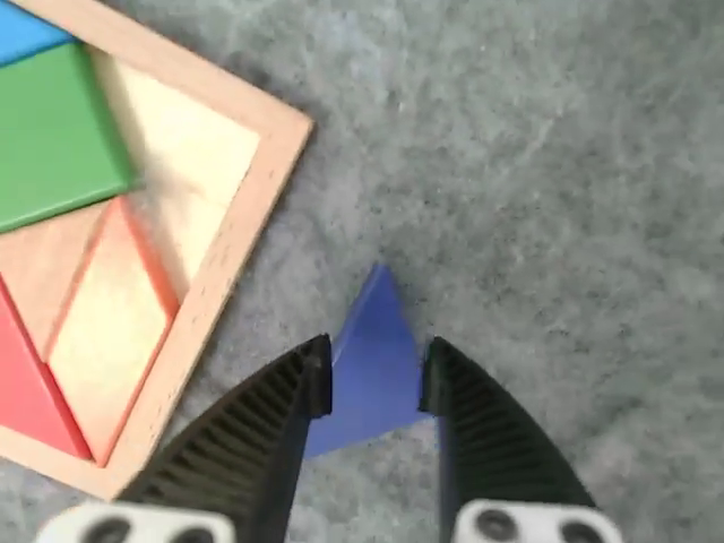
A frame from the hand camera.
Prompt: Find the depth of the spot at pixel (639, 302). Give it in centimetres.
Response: 14.7 cm

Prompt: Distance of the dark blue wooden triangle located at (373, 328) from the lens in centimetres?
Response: 13.4 cm

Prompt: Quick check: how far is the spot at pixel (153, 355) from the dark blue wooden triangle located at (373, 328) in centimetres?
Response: 5.9 cm

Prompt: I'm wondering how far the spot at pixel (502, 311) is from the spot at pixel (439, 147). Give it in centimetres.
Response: 5.0 cm

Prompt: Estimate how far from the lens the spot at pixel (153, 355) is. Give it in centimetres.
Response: 13.7 cm

